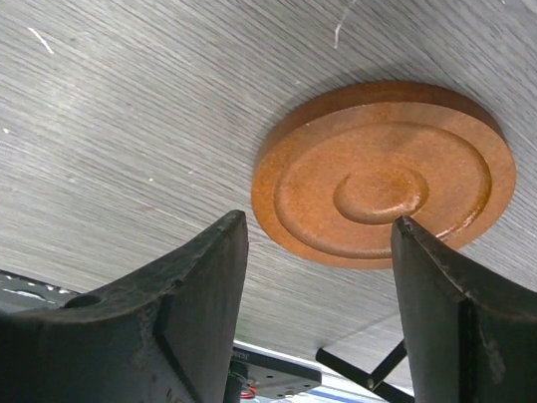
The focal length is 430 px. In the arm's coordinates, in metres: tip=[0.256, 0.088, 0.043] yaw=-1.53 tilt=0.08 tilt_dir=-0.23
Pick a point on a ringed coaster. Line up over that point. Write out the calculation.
Ringed coaster: pixel (389, 151)
Where the gripper would land: (317, 164)
Error right in the image ≈ 0.027 m
Error up in the image ≈ 0.006 m
Image right, in the arm's axes = (cos(yaw), sin(yaw)) = (cos(-1.53), sin(-1.53)) = (0.041, -0.999)
Image up, in the arm's axes = (-sin(yaw), cos(yaw)) = (0.999, 0.041)
Move = error right × image right + error up × image up = 0.027 × (0.041, -0.999) + 0.006 × (0.999, 0.041) = (0.007, -0.027) m
Target = tip + move = (0.256, 0.088) + (0.007, -0.027) = (0.263, 0.061) m
Distance to move = √(0.007² + (-0.027)²) = 0.028 m
Lined up already (within 0.02 m)? 0.028 ≥ 0.02, so no
